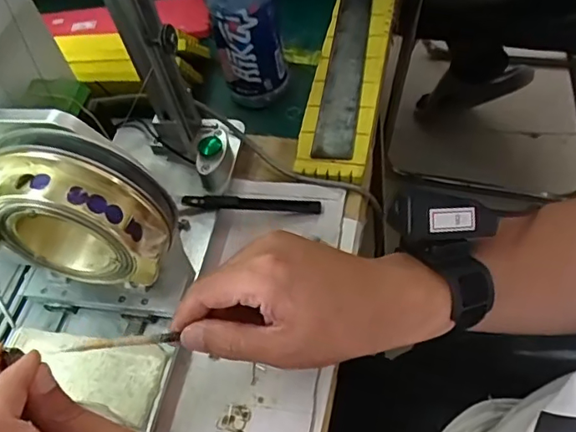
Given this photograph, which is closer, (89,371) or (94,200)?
(94,200)

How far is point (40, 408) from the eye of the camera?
276mm

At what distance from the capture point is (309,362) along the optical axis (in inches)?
13.05

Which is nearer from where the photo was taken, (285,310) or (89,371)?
(285,310)

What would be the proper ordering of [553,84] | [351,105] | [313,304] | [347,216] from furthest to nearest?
1. [553,84]
2. [351,105]
3. [347,216]
4. [313,304]

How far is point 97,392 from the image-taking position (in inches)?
15.93

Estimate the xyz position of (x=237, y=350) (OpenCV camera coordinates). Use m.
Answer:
(-0.032, 0.083, 0.331)

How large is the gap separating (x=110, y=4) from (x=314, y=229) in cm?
25.2

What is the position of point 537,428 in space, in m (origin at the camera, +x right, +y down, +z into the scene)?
(0.182, 0.154, 0.394)

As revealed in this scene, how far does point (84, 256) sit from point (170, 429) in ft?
0.477

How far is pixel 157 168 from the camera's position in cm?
53.9

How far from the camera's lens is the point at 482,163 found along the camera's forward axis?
1.365 meters

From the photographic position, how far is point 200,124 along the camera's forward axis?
56.0cm

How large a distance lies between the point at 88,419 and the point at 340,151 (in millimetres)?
335

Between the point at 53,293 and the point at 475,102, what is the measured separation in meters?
1.123

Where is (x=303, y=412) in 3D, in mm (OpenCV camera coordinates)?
(11, 143, 392)

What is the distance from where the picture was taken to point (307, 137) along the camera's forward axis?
54.4cm

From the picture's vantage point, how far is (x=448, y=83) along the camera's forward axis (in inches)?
51.17

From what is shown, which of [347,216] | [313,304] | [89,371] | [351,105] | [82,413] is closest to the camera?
[82,413]

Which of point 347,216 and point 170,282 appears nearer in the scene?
point 170,282

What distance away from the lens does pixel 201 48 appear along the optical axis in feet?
2.066

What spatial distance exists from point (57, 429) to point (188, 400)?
0.144 meters

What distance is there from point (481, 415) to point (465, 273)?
0.213 m
